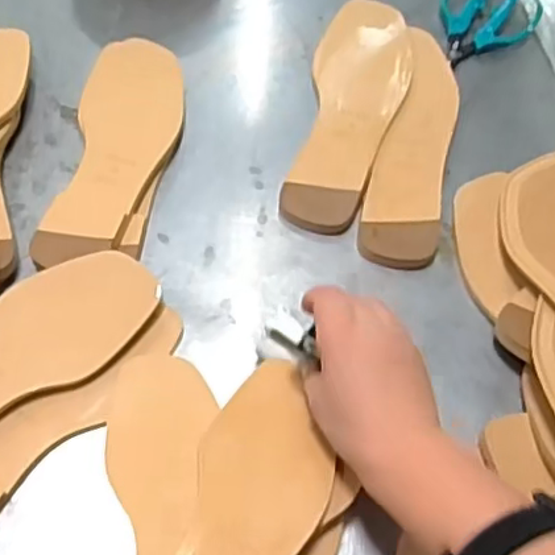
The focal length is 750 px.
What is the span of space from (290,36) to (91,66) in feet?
0.604

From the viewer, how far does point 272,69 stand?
68.2cm

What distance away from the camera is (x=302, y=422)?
0.499m

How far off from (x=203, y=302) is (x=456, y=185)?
0.768 feet

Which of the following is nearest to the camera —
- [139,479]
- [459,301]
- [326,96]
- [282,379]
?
[139,479]

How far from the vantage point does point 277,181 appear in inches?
24.85

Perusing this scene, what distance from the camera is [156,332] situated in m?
0.558

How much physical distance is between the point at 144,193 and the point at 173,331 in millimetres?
118

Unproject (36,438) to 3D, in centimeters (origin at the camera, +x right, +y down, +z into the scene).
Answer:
(-17.0, 11.3, 50.8)

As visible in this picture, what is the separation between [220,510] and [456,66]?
0.453m

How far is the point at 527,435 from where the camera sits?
529mm

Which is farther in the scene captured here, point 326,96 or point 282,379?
point 326,96

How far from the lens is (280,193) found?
2.054 feet

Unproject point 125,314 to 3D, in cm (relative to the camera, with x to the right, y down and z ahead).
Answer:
(-11.2, 2.7, 53.9)

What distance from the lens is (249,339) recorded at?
22.40 inches

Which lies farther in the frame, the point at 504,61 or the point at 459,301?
the point at 504,61

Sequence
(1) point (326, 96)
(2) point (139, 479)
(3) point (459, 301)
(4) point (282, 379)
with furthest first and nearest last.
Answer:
(1) point (326, 96), (3) point (459, 301), (4) point (282, 379), (2) point (139, 479)

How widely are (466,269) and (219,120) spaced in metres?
0.242

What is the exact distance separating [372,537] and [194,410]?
0.149 metres

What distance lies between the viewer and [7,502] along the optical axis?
0.492 meters

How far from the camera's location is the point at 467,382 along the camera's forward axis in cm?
57.2

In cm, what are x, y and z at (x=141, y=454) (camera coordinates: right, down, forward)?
(-8.9, 11.5, 47.6)

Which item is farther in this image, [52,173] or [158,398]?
[52,173]
